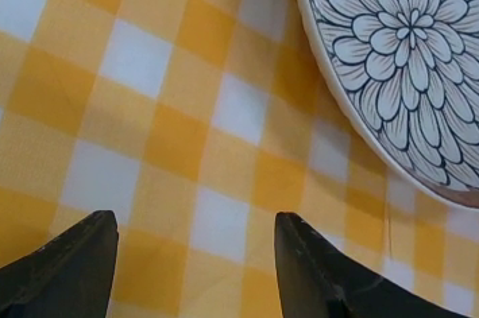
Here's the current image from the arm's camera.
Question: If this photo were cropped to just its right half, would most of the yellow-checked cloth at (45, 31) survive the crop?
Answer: no

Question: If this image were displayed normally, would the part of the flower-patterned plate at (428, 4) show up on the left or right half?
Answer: right

